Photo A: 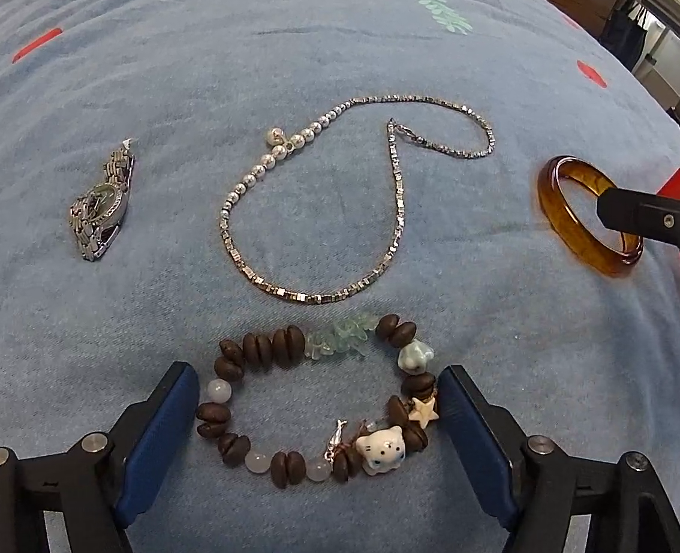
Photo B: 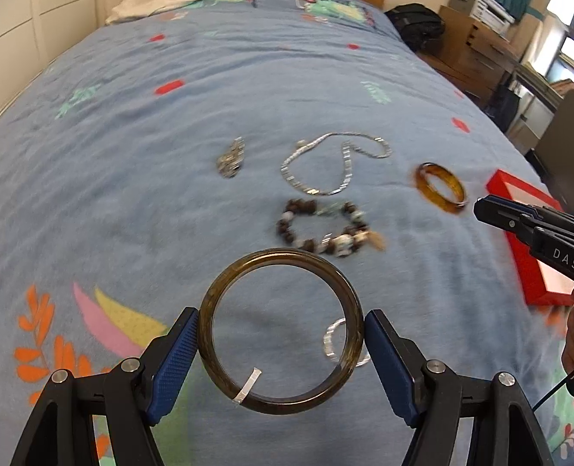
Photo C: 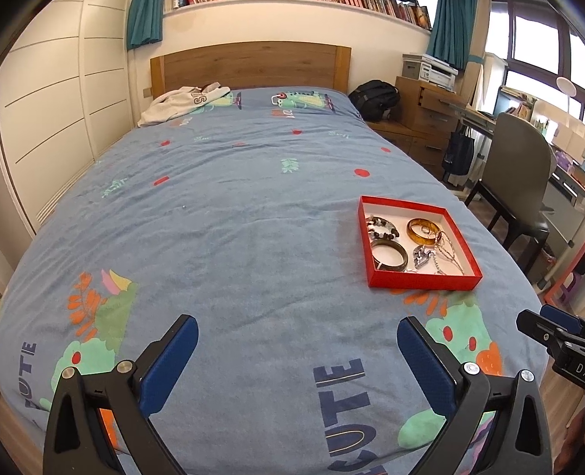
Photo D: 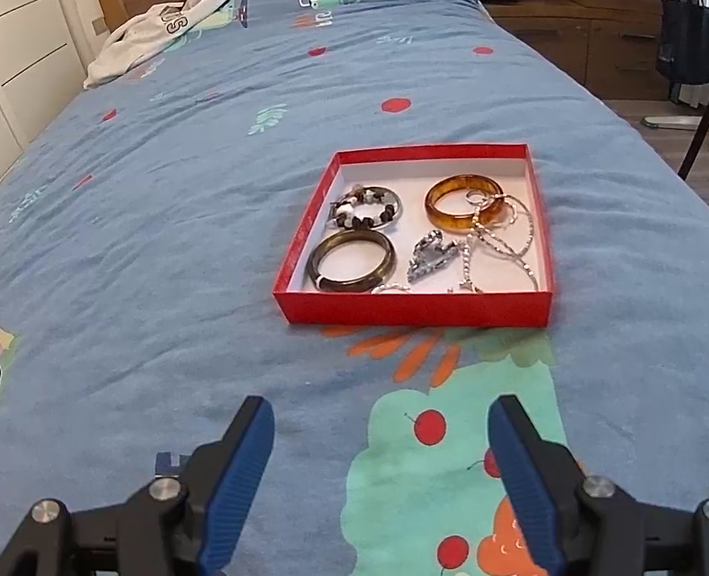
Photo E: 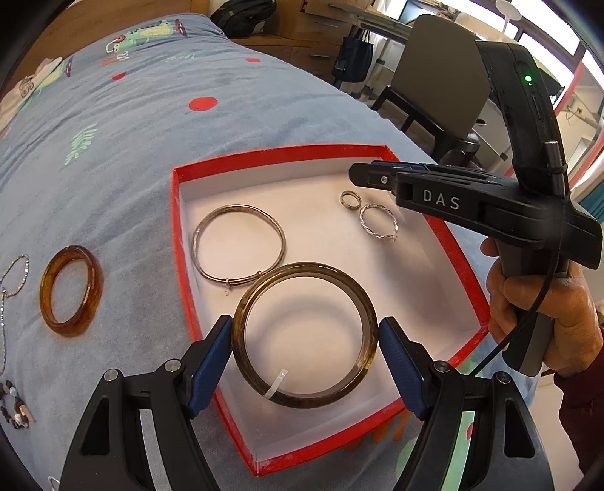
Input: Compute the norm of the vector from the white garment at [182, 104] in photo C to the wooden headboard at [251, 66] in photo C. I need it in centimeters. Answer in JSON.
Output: {"estimate_cm": 63.2}
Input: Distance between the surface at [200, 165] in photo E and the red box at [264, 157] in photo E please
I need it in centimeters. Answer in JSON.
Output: {"estimate_cm": 5.3}
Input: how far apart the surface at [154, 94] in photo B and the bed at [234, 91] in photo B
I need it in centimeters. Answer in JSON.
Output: {"estimate_cm": 11.9}
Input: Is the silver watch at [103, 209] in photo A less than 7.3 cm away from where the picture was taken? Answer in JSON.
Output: {"estimate": false}
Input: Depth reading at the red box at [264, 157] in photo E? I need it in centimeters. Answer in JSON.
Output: {"estimate_cm": 17.6}
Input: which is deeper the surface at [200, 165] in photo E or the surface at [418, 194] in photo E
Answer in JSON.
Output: {"estimate": "surface at [200, 165] in photo E"}
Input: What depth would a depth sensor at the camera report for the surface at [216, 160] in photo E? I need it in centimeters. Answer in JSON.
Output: {"estimate_cm": 15.8}
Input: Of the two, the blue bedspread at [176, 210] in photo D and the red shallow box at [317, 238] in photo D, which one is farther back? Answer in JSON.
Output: {"estimate": "blue bedspread"}
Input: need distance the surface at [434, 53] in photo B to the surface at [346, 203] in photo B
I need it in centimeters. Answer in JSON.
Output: {"estimate_cm": 193.5}
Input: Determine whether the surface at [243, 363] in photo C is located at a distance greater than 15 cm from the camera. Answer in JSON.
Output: {"estimate": true}
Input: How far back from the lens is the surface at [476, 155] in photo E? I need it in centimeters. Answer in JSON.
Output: {"estimate_cm": 104.9}
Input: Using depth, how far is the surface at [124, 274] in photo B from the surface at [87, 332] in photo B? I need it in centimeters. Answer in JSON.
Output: {"estimate_cm": 5.5}
